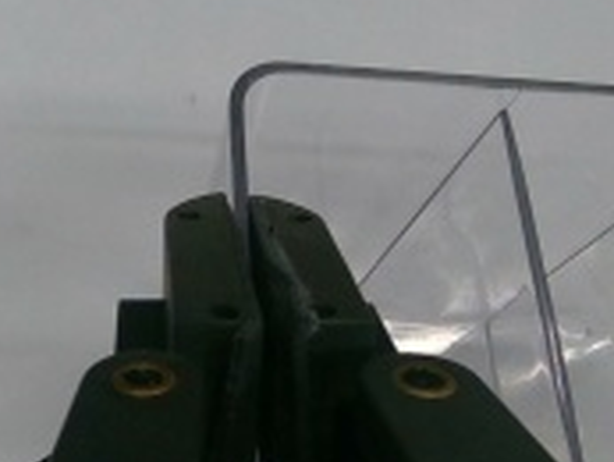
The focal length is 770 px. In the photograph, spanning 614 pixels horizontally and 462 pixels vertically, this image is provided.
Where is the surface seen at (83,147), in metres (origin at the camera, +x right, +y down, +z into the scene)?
(-0.061, -0.023, 0.205)

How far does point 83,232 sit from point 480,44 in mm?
153

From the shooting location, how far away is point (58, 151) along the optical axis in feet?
0.664

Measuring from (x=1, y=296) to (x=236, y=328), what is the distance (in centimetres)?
12.0

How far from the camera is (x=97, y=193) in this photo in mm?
202

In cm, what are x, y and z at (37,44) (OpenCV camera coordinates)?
(-7.7, -5.3, 21.2)

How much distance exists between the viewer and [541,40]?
0.284 metres

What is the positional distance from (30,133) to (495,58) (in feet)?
0.517

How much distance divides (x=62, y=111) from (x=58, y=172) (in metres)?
0.019

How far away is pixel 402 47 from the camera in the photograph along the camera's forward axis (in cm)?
26.1

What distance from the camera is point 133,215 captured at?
0.203 meters

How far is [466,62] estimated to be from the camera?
0.268 meters

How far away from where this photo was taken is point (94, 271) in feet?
0.634

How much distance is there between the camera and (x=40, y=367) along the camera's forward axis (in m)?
0.179

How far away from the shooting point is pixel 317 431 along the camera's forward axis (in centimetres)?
8.4

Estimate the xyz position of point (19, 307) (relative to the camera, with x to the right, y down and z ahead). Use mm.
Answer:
(-71, 19, 183)
